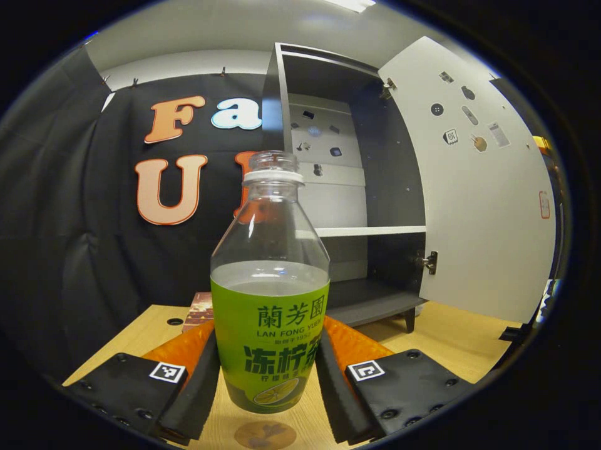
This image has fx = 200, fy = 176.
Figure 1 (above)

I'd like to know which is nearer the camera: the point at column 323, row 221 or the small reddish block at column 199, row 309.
Of the small reddish block at column 199, row 309 and the point at column 323, row 221, the one nearer the lens is the small reddish block at column 199, row 309.
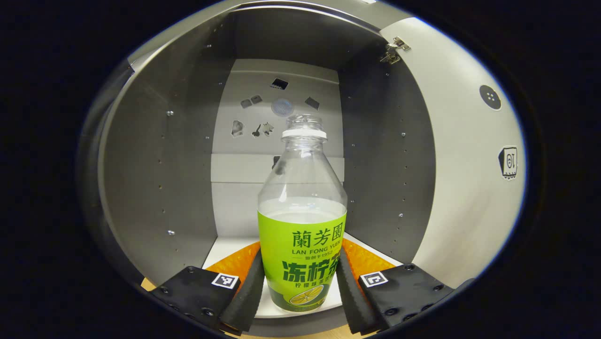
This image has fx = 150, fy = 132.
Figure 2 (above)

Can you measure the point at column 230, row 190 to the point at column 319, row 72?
Measured in 3D, the distance from the point at column 230, row 190 to the point at column 319, row 72 is 48.2 cm.
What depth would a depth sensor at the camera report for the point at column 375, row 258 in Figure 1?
Relative to the camera, the point at column 375, row 258 in Figure 1 sits at a depth of 62.5 cm.
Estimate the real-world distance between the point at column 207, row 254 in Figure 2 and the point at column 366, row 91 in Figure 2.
In the real scene, the point at column 207, row 254 in Figure 2 and the point at column 366, row 91 in Figure 2 are separated by 55.0 cm, point to point.
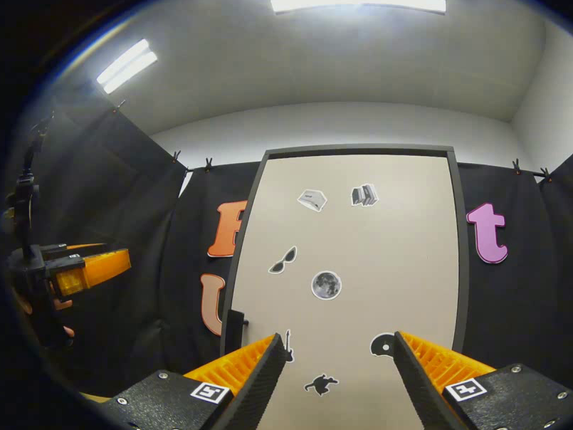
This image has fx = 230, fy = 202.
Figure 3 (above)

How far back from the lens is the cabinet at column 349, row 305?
From the viewpoint of this photo, the cabinet at column 349, row 305 is 36.4 cm away.
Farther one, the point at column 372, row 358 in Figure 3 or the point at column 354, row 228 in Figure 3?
Of the point at column 372, row 358 in Figure 3 and the point at column 354, row 228 in Figure 3, the more distant from the viewpoint is the point at column 354, row 228 in Figure 3.
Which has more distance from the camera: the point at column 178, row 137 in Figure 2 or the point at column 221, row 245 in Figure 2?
In terms of distance to the camera, between the point at column 221, row 245 in Figure 2 and the point at column 178, row 137 in Figure 2 the larger belongs to the point at column 221, row 245 in Figure 2.
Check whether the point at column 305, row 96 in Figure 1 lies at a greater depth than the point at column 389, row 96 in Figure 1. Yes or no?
yes
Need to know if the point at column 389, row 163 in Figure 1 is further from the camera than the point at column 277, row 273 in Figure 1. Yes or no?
yes
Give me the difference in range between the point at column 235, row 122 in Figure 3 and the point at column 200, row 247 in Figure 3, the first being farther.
Behind the point at column 200, row 247 in Figure 3, at a greater camera distance, sits the point at column 235, row 122 in Figure 3, by 126.1 cm.
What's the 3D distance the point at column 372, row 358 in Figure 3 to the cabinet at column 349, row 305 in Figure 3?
Between the point at column 372, row 358 in Figure 3 and the cabinet at column 349, row 305 in Figure 3, the distance is 11.9 cm.
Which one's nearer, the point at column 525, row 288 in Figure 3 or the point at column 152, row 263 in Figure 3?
Comparing the point at column 525, row 288 in Figure 3 with the point at column 152, row 263 in Figure 3, the nearer to the camera is the point at column 525, row 288 in Figure 3.
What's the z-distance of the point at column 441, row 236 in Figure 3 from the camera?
The depth of the point at column 441, row 236 in Figure 3 is 35.4 cm.
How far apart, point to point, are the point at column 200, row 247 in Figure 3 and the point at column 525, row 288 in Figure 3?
The estimated distance from the point at column 525, row 288 in Figure 3 to the point at column 200, row 247 in Figure 3 is 140.6 cm.
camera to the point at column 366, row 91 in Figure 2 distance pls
The estimated depth of the point at column 366, row 91 in Figure 2 from the camera is 29.0 cm.
